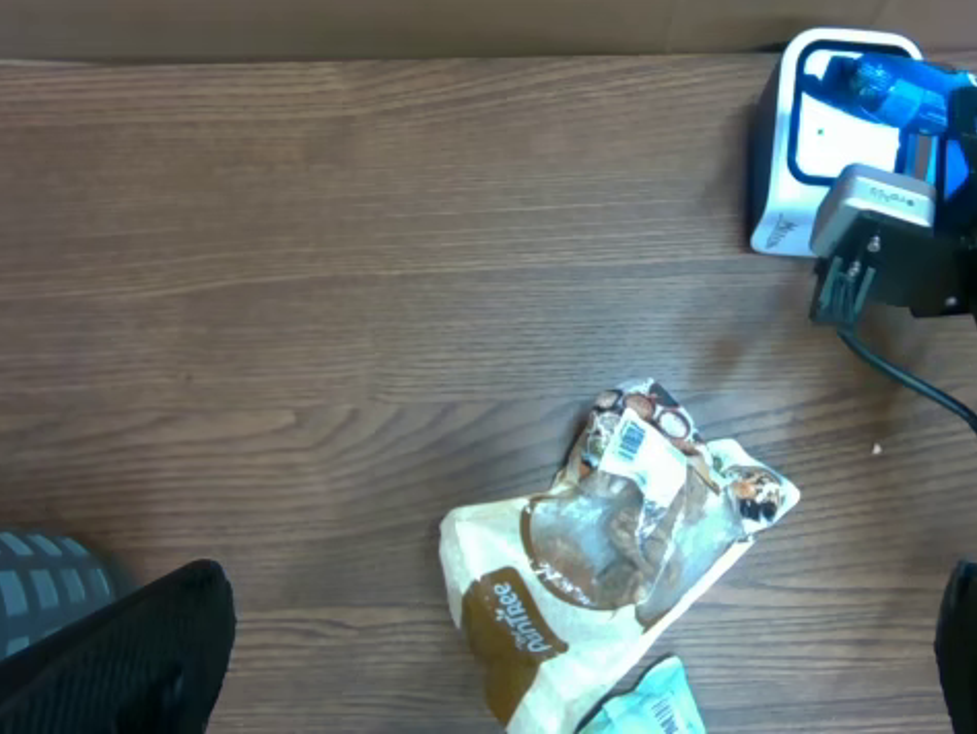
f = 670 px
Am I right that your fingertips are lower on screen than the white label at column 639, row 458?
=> yes
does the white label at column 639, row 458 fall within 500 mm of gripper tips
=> yes
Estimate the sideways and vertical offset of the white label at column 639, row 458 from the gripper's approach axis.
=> 37 mm right, 144 mm down
